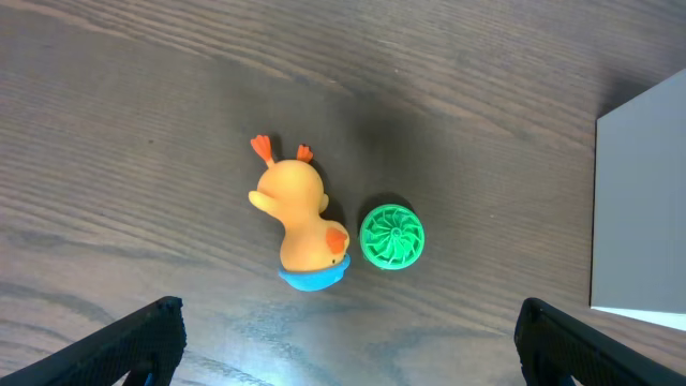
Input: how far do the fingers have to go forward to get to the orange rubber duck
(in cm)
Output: Estimated 16 centimetres.
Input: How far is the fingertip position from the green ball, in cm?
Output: My estimate: 18 centimetres.
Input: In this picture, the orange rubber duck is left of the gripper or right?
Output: It's left for the orange rubber duck.
